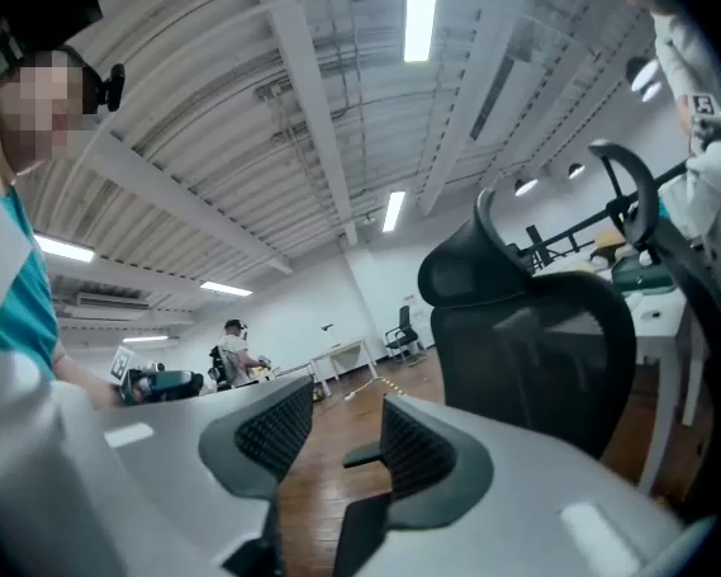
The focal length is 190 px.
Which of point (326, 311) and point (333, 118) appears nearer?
point (333, 118)

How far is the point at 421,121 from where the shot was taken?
2.192m

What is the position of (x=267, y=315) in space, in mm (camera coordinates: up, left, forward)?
(-617, 2069, 4053)

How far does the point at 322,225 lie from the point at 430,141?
2.455 metres

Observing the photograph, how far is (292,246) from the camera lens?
3790 mm

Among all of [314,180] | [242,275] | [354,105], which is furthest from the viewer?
[242,275]

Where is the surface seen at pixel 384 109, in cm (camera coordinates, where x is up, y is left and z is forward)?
(223.9, -34.1, 187.6)

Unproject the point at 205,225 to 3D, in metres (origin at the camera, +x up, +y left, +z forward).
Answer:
(0.795, 1.978, 1.971)

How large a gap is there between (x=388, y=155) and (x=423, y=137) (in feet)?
2.191

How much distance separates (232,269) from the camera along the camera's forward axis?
3357mm

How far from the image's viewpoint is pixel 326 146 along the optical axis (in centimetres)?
191.0

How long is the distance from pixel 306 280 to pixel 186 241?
8.201 ft

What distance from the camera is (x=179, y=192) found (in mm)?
1432

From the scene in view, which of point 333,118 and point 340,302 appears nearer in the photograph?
point 333,118

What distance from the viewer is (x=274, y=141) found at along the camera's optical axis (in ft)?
5.739

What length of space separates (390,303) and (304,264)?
2.132 meters

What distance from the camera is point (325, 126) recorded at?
1657 mm

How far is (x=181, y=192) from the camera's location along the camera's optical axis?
4.831ft

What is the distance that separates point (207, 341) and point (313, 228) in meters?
3.688

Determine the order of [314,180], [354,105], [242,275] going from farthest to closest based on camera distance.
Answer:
1. [242,275]
2. [314,180]
3. [354,105]

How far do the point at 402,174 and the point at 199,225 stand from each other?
3337mm

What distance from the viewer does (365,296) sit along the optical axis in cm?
405.2

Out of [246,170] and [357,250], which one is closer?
[246,170]
